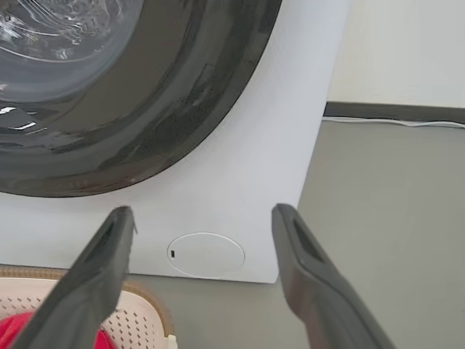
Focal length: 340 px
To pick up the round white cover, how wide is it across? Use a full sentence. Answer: The span of the round white cover from edge to edge is 11 centimeters.
